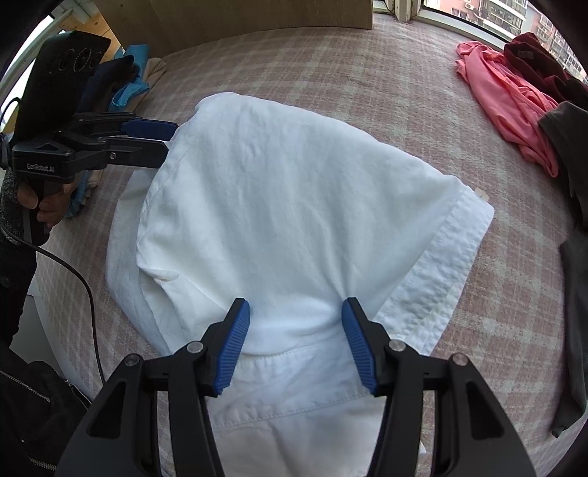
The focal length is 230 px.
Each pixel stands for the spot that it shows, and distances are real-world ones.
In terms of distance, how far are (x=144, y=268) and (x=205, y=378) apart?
0.087 meters

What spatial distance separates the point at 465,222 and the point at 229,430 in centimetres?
17.1

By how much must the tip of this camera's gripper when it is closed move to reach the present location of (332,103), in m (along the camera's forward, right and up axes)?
(0.026, 0.029, 0.151)

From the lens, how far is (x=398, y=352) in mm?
68

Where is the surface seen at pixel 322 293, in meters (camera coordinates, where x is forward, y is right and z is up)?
(0.110, 0.014, -0.025)

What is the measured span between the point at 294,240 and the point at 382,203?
4.9 centimetres

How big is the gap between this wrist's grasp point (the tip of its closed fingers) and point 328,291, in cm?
2.9

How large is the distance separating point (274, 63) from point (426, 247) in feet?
0.774

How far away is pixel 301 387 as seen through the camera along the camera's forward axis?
10.0cm

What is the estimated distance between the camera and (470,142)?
4.79 inches

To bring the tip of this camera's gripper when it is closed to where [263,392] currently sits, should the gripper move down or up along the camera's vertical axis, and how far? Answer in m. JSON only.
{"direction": "down", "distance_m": 0.043}

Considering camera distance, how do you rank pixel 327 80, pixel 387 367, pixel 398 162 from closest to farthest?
pixel 387 367
pixel 398 162
pixel 327 80

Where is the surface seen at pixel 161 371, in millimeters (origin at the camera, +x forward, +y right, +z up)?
(63, -49, -47)

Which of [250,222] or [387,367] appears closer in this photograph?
[387,367]

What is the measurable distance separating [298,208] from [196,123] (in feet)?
0.309

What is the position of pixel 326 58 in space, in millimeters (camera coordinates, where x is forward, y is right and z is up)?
(174, 33, 194)

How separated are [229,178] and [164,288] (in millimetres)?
75

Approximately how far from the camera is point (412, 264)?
0.100 m

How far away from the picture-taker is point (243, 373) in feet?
0.344

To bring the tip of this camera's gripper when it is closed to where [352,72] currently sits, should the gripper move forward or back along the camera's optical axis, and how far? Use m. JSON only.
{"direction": "forward", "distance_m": 0.032}

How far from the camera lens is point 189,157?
0.124 metres

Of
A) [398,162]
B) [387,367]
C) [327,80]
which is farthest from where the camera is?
[327,80]

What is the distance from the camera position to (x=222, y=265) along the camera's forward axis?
0.119 metres

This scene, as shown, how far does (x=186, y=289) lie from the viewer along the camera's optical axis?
0.117m

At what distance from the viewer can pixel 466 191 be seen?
3.75 inches

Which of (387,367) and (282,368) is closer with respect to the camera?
(387,367)
